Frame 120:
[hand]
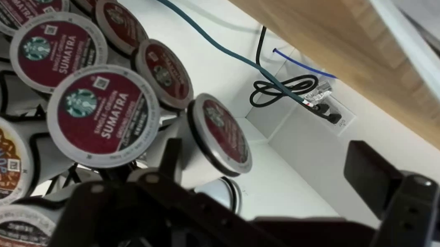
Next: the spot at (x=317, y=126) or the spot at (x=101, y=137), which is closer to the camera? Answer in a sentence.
Of the spot at (x=101, y=137) and the spot at (x=317, y=126), the one nearer the lens is the spot at (x=101, y=137).
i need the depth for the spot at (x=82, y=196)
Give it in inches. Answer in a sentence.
The spot at (x=82, y=196) lies at roughly 4.0in from the camera.
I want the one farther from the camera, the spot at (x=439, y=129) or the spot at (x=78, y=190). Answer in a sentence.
Of the two, the spot at (x=439, y=129) and the spot at (x=78, y=190), the farther is the spot at (x=439, y=129).
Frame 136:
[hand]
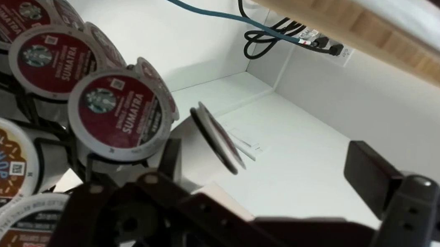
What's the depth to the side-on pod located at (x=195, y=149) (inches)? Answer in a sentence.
Seen from the camera, the side-on pod located at (x=195, y=149) lies at a depth of 6.7in.
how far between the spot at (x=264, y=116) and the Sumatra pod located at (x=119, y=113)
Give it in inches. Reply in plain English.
Straight-line distance, the spot at (x=264, y=116) to the Sumatra pod located at (x=119, y=113): 24.8in.
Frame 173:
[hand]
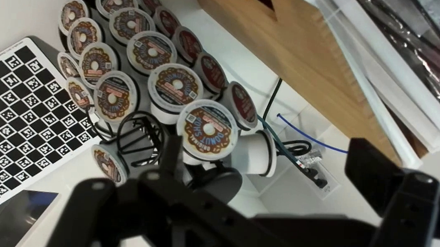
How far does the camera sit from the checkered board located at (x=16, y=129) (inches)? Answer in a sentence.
In camera coordinates, the checkered board located at (x=16, y=129) has a depth of 18.4in.
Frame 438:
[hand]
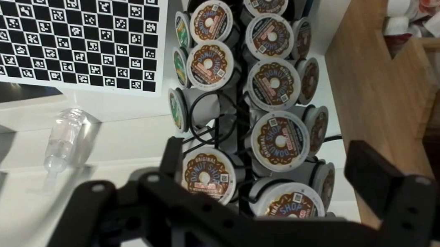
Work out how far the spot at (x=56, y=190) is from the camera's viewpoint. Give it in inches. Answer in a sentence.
The range from the camera to the spot at (x=56, y=190) is 26.7in.
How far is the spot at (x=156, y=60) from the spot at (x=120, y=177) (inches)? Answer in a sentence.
distance from the spot at (x=156, y=60) to the spot at (x=120, y=177) is roughly 12.7in
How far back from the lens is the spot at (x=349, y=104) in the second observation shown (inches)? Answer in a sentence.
The camera depth at the spot at (x=349, y=104) in the second observation shown is 30.9in.
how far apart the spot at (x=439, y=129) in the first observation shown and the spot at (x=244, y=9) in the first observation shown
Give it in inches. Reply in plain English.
Straight-line distance, the spot at (x=439, y=129) in the first observation shown to the spot at (x=244, y=9) in the first observation shown: 6.9in.
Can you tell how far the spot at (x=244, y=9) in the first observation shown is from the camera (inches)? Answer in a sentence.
The camera depth at the spot at (x=244, y=9) in the first observation shown is 10.6in.
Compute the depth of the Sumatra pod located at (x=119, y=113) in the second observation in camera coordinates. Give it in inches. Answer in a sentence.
Looking through the camera, the Sumatra pod located at (x=119, y=113) in the second observation is about 6.1in away.
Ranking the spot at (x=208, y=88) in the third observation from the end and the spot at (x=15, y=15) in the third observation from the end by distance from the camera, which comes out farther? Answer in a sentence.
Checking the spot at (x=208, y=88) in the third observation from the end against the spot at (x=15, y=15) in the third observation from the end, the farther from the camera turns out to be the spot at (x=208, y=88) in the third observation from the end.
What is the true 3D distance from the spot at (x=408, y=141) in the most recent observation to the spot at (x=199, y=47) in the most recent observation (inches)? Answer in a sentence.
The spot at (x=199, y=47) in the most recent observation lies at a distance from the spot at (x=408, y=141) in the most recent observation of about 8.5in.
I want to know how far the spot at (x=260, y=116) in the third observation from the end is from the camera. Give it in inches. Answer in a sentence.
From the lens, the spot at (x=260, y=116) in the third observation from the end is about 29.8in away.
